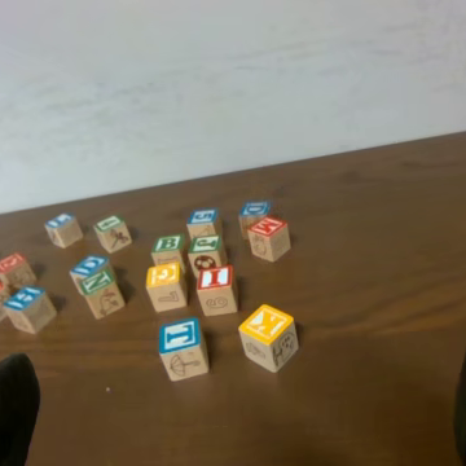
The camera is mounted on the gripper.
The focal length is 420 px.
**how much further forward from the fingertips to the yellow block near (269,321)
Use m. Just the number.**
0.178

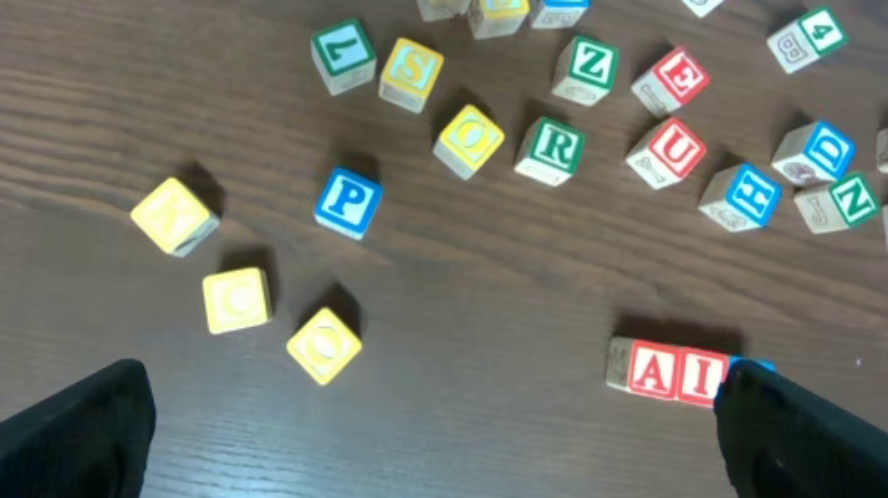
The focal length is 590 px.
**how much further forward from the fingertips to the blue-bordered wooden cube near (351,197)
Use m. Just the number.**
0.221

